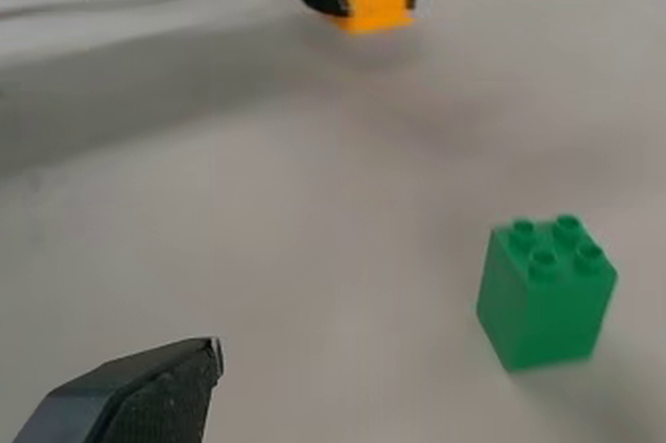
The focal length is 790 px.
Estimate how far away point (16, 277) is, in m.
0.266
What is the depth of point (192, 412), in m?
0.091
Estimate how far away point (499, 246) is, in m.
0.252
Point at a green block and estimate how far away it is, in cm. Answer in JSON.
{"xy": [550, 281], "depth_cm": 24.1}
